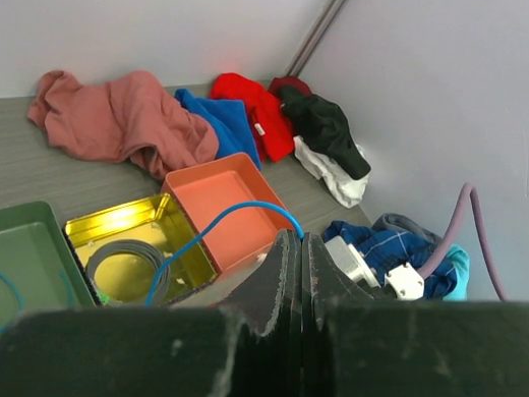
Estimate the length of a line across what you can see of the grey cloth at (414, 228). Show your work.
True size ~ 12.4 cm
Endpoints: (377, 219), (435, 234)
Apparent size = sqrt((435 - 377)**2 + (234 - 219)**2) = 60 px
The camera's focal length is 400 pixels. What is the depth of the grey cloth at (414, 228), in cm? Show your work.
Depth = focal length * true size / apparent size = 400 * 12.4 / 60 = 82.7 cm
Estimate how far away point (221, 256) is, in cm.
70.3
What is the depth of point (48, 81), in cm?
67.7
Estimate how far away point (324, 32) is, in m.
0.98
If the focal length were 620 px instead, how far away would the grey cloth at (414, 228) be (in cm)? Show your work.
Depth = focal length * true size / apparent size = 620 * 12.4 / 60 = 128.1 cm
